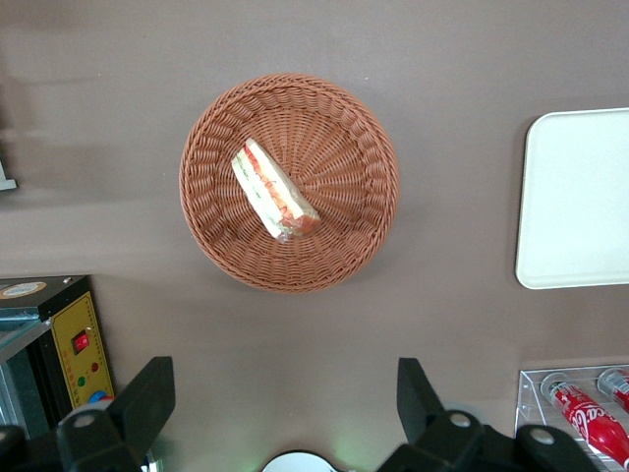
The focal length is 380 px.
Prompt: Where along the depth axis is point 343,206, counting from the camera?
Response: 0.557 metres

Prompt: Where along the depth axis is point 399,268, counting from the camera?
Response: 0.599 metres

Prompt: Where along the depth axis is point 385,177, counting from the camera?
Response: 0.507 metres

Prompt: Where along the depth axis is point 30,166, counting from the camera?
Response: 0.554 metres

